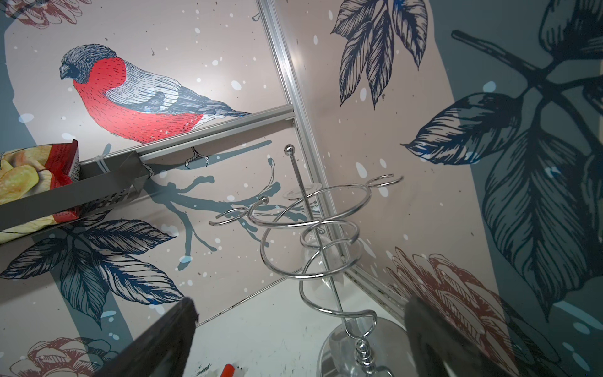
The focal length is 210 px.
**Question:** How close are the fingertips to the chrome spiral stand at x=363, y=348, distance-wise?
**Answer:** ~26.2 centimetres

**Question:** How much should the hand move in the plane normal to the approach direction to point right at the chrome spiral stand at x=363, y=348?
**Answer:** right by 8.5 centimetres; down by 22.5 centimetres

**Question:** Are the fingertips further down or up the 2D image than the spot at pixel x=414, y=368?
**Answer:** up

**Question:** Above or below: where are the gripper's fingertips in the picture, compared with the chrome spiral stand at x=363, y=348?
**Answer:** above

